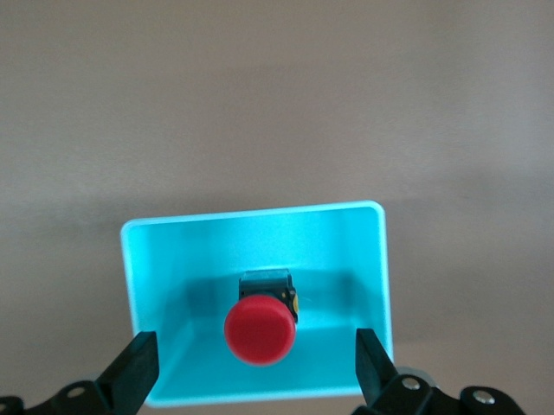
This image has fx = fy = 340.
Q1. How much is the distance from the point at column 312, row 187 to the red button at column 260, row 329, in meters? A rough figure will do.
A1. 0.11

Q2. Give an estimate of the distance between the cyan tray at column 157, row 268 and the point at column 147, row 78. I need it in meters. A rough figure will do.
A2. 0.14

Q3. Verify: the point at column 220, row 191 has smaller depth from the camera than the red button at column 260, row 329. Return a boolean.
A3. false

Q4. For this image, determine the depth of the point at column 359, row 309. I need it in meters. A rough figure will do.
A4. 0.24

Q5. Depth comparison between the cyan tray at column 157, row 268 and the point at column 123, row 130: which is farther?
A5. point at column 123, row 130

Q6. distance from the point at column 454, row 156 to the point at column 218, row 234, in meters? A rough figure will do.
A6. 0.18

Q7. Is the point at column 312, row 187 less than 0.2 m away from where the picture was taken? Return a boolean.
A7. false

